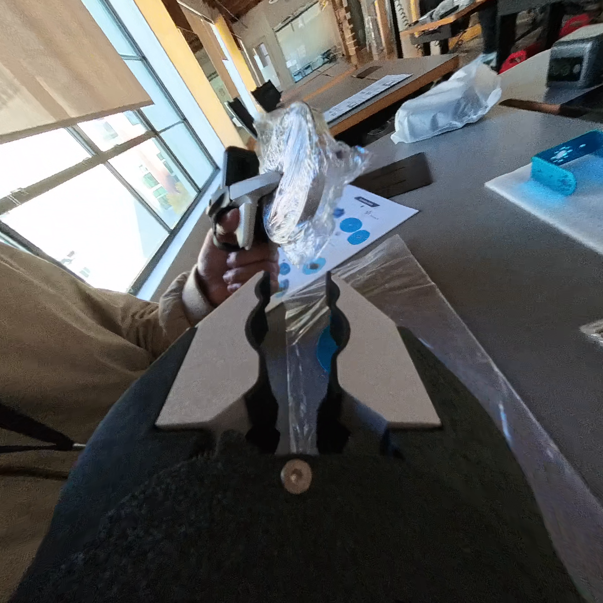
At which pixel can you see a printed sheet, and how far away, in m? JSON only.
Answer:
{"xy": [366, 215], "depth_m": 0.417}

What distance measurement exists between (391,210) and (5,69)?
260.7 centimetres

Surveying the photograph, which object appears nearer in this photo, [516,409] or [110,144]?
[516,409]

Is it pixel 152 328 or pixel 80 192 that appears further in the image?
pixel 80 192

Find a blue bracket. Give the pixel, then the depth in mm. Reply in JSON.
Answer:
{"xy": [555, 169], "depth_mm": 256}

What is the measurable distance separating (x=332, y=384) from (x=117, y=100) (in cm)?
345.4

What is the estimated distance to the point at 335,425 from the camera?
0.213 m

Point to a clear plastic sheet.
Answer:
(408, 294)

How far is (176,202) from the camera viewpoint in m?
3.149

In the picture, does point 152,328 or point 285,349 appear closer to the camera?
point 285,349

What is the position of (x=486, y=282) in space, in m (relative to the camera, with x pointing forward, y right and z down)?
(0.237, 0.173, -0.018)

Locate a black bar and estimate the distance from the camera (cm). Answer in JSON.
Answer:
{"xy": [394, 176], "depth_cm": 45.8}

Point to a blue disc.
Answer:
[326, 349]

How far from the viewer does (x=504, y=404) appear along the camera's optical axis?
0.170 metres

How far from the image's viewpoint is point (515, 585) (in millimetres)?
38

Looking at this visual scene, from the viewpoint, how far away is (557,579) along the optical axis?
0.041m

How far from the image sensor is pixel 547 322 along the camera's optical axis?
0.191 meters

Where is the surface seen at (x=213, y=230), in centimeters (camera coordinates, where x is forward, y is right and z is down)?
(27.6, -9.7, -7.7)

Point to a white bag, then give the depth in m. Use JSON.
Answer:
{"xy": [447, 104], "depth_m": 0.451}

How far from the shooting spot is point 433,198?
36.3 cm

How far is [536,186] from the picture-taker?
0.283m

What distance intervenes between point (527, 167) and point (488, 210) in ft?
0.273

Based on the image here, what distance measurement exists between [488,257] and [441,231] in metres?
0.072
